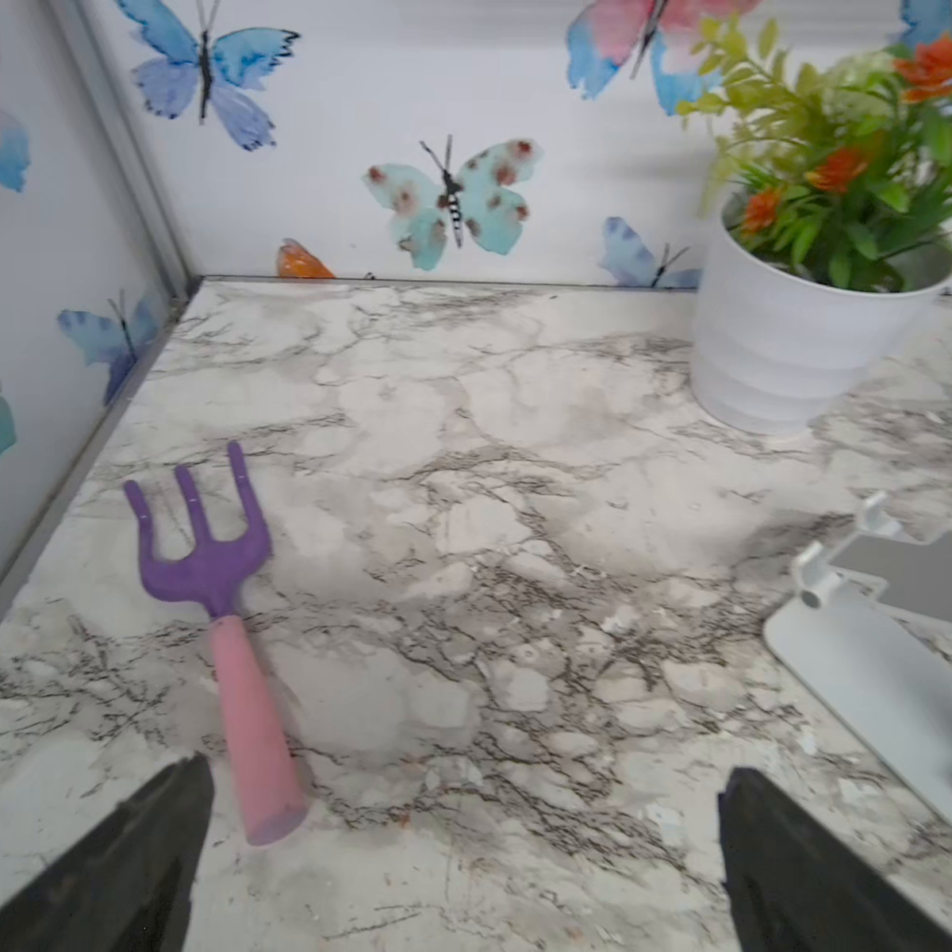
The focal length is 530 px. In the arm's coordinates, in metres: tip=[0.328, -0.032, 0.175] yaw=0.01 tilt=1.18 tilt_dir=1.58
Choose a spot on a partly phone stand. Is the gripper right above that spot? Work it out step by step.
Partly phone stand: pixel (872, 666)
Where the gripper would land: (453, 898)
Error right in the image ≈ 0.218 m
Error up in the image ≈ 0.092 m
Image right, in the arm's axes = (cos(yaw), sin(yaw)) = (cos(0.01), sin(0.01)) = (1.000, 0.010)
Image up, in the arm's axes = (-sin(yaw), cos(yaw)) = (-0.010, 1.000)
Move = error right × image right + error up × image up = 0.218 × (1.000, 0.010) + 0.092 × (-0.010, 1.000) = (0.217, 0.094) m
Goal = tip + move = (0.328, -0.032) + (0.217, 0.094) = (0.545, 0.062) m
Distance to move = √(0.217² + 0.094²) = 0.236 m
Lined up (within 0.02 m)? 0.236 ≥ 0.02, so no
